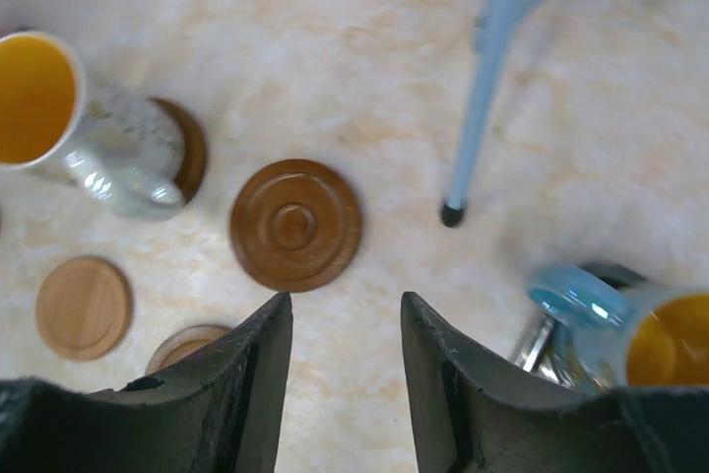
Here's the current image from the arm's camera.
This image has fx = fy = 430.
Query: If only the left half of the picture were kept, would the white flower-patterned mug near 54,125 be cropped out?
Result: No
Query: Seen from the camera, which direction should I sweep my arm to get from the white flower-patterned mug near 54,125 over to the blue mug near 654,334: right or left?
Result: Right
